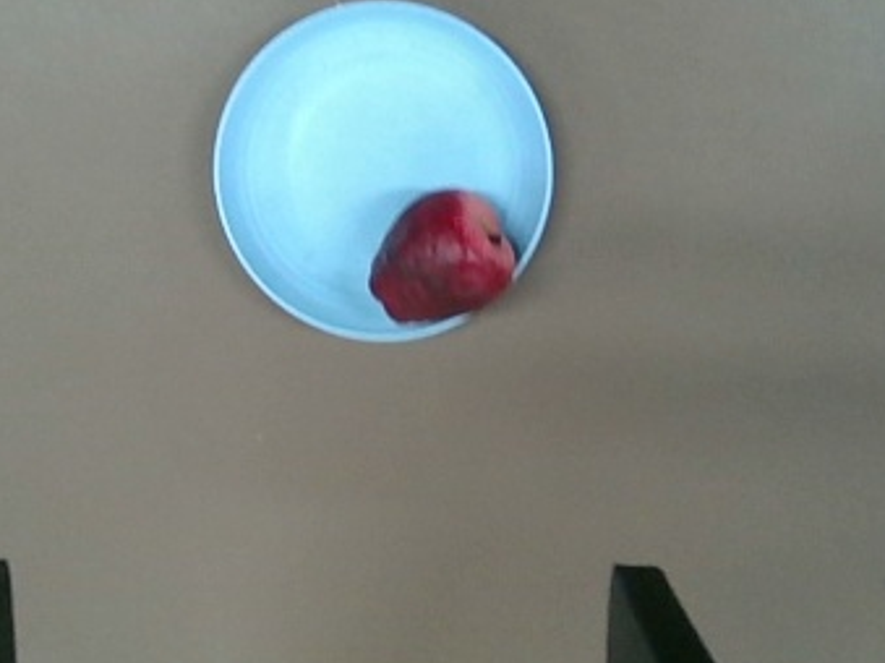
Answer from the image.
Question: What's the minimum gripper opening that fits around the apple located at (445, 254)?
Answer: 0.084 m, roughly.

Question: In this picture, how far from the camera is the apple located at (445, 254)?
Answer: About 0.556 m.

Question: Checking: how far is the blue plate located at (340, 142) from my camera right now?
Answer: Its depth is about 0.616 m.

